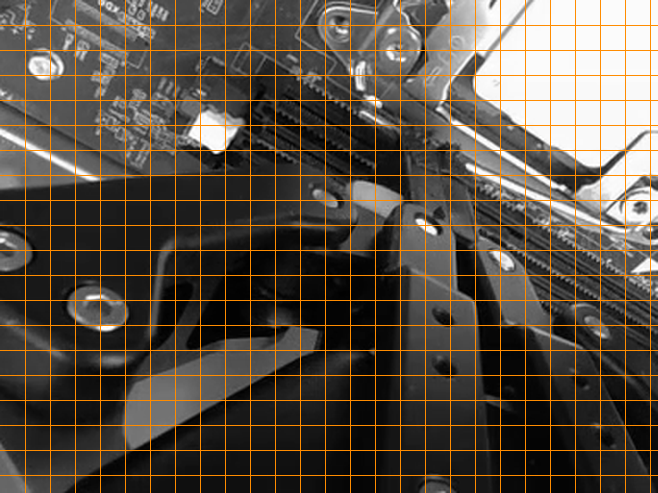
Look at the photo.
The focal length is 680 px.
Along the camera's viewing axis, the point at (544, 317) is 11.3 cm out.
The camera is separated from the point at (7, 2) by 14.4 cm.
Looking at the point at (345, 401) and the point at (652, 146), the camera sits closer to the point at (345, 401).
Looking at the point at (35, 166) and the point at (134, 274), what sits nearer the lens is the point at (134, 274).
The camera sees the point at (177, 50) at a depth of 15.4 cm.
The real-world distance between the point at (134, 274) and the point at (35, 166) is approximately 10.2 cm.
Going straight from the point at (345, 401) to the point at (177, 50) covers 10.2 cm.
